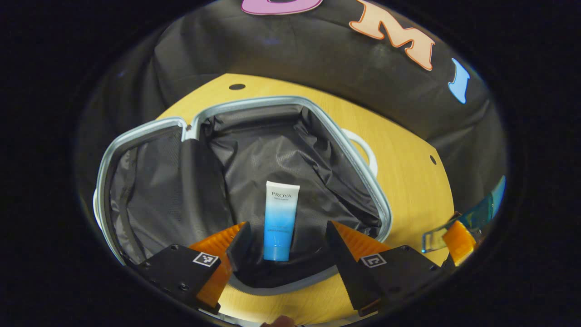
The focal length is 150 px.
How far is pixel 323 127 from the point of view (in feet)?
0.814

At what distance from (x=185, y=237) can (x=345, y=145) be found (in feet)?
0.860

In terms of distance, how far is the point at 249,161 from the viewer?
0.227m

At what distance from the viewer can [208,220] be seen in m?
0.124

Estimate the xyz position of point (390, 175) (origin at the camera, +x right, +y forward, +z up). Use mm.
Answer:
(246, 298, -26)

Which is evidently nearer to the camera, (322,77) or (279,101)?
(279,101)

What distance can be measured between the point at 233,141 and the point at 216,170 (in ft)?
0.240

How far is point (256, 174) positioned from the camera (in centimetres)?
21.9

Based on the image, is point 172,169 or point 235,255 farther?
point 172,169

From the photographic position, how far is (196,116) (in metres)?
0.181

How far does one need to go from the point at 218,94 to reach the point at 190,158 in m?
0.337

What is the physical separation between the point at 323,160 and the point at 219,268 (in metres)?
0.236

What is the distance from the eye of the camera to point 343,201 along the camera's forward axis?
21.7cm

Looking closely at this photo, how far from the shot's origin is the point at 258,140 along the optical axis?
0.819 feet

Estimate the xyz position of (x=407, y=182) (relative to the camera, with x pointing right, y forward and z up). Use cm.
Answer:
(32.2, 30.1, -5.0)

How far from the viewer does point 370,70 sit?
0.305 metres

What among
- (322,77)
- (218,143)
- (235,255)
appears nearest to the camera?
(235,255)
